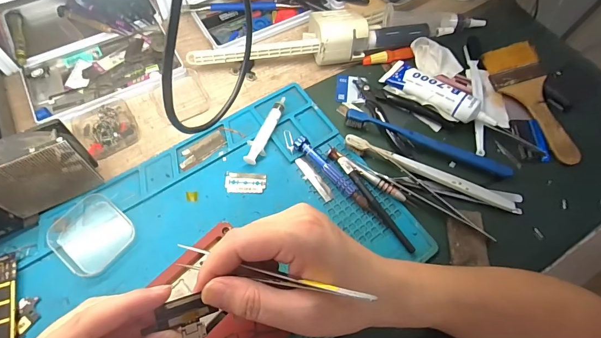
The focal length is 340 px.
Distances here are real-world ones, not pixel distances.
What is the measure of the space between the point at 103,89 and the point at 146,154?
0.110 metres

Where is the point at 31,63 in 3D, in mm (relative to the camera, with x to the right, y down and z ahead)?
(-331, -130, 398)

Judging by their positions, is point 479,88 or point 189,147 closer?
point 189,147

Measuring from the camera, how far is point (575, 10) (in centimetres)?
104.1

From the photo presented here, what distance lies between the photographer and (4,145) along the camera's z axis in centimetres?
26.4

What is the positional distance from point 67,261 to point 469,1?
614 mm

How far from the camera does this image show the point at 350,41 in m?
0.413

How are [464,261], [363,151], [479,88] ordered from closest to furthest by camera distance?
[464,261] → [363,151] → [479,88]

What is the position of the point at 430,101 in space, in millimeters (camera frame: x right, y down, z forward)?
(151, -78, 401)

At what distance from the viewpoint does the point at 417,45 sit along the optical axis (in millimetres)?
435

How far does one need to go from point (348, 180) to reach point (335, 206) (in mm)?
30

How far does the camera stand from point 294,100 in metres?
0.406

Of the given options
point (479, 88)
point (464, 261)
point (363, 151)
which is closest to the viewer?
point (464, 261)

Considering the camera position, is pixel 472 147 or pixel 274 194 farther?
pixel 472 147

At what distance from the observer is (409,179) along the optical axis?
1.207ft

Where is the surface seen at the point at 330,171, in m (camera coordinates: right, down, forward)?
(0.031, 0.002, 0.362)

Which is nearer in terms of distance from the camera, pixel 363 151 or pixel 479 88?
pixel 363 151

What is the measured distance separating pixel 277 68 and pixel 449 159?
9.25 inches

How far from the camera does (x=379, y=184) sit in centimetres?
36.2

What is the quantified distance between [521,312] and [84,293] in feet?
1.192

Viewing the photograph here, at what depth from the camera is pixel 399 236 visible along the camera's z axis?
0.340 m

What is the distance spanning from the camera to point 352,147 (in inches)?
14.91

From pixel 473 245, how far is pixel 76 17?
0.556m
